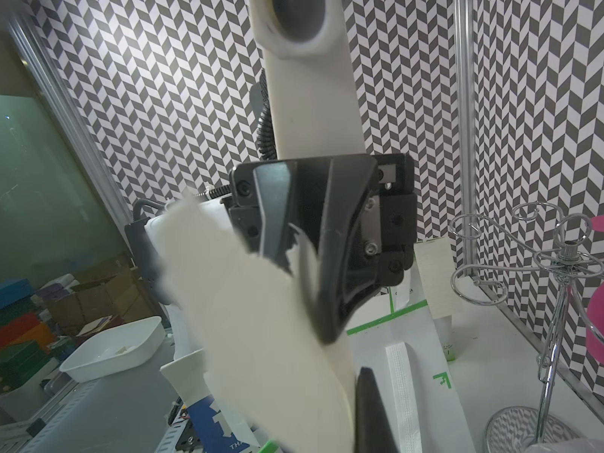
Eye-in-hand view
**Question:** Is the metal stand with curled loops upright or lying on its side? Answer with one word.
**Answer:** Upright

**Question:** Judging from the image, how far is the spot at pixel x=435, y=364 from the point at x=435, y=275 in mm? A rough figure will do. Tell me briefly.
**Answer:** Looks like 198mm.

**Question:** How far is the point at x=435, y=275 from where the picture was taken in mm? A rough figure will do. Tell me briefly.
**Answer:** Roughly 453mm from the viewpoint.

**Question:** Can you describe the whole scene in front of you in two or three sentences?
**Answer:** A black gripper on a pale arm is in the middle of the view, with a blurry cream-coloured piece close to the camera. Behind it are a work surface with papers and a white tub, and a shiny metal stand with curled loops on the right. The walls have a grey and white zigzag pattern, and there are boxes and colourful items at the left.

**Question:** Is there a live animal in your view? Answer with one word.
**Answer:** No

